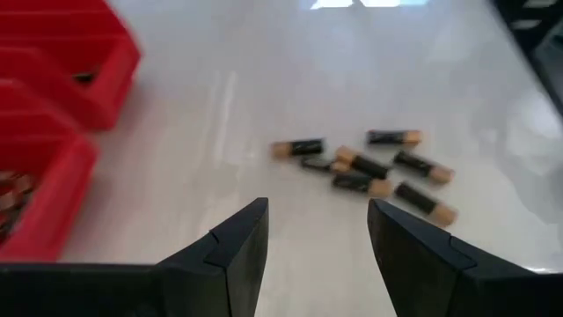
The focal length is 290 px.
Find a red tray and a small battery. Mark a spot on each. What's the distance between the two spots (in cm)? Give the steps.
Red tray: pixel (49, 150), depth: about 23.0 cm
Small battery: pixel (428, 168), depth: about 24.9 cm
Gap in the image plane: about 31.9 cm
Depth gap = 24.9 - 23.0 = 1.9 cm
Straight-line distance = sqrt(gap in the image plane^2 + depth gap^2) = sqrt(31.9^2 + 1.9^2) = 32.0 cm
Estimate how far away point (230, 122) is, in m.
0.292
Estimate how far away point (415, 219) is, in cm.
8.4
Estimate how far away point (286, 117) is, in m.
0.294
